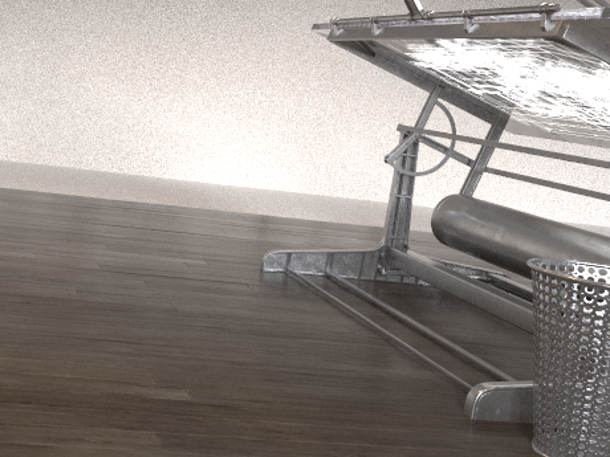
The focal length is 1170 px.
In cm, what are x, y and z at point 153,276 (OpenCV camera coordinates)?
(-50, 16, 382)

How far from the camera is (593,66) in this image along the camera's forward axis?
9.69ft

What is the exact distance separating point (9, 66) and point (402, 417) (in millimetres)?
5148

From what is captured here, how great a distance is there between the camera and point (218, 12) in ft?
24.3

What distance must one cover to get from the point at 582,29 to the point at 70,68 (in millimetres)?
5020

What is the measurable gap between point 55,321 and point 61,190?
311cm

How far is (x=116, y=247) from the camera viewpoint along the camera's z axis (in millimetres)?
4306

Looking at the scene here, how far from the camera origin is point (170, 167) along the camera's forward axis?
747cm

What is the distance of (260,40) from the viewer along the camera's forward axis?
7519 millimetres

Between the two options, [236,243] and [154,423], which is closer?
[154,423]

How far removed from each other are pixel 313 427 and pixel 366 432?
0.36 feet

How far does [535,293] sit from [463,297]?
4.05ft

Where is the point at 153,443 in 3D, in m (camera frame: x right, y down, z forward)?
(-0.27, 0.39, 2.12)

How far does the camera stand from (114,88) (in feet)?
23.9

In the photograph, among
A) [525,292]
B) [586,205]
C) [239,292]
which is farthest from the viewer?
[586,205]

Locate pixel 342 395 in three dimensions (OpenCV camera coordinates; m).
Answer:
(0.08, 0.37, 2.66)

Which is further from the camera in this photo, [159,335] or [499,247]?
[499,247]

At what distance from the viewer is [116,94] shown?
7294 millimetres

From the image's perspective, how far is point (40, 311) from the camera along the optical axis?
304 centimetres

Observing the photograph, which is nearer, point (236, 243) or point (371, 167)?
point (236, 243)

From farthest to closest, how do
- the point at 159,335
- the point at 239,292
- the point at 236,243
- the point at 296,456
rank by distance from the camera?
the point at 236,243, the point at 239,292, the point at 159,335, the point at 296,456

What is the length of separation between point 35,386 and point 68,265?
4.77ft

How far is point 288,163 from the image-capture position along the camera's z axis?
770 cm
